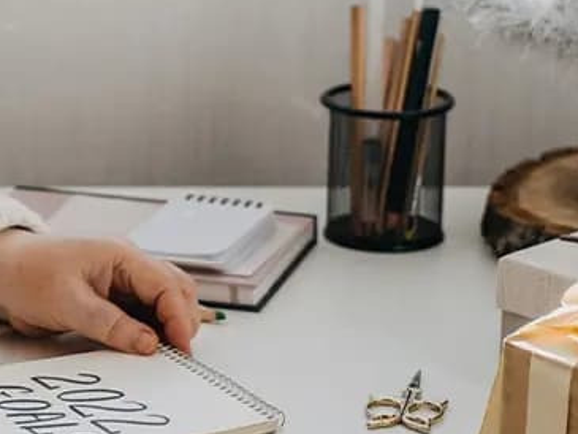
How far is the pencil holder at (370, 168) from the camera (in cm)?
144.1
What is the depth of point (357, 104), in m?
1.46
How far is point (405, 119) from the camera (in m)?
1.45
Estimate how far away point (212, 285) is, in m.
1.43
